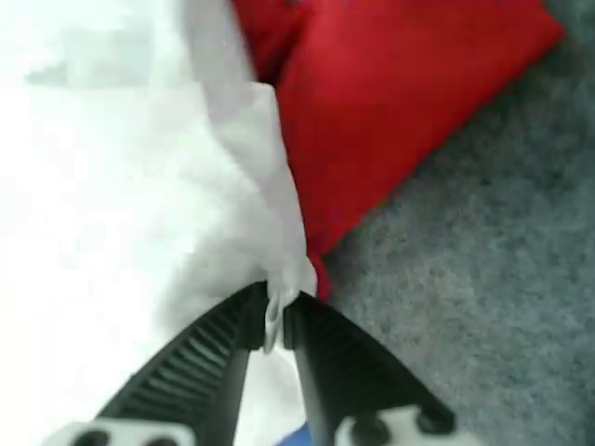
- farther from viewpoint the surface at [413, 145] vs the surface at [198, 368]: the surface at [413, 145]
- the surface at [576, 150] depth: 14 centimeters
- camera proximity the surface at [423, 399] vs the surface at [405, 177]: the surface at [423, 399]
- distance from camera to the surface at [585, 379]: 15 centimeters
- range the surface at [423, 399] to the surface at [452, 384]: 10 centimeters
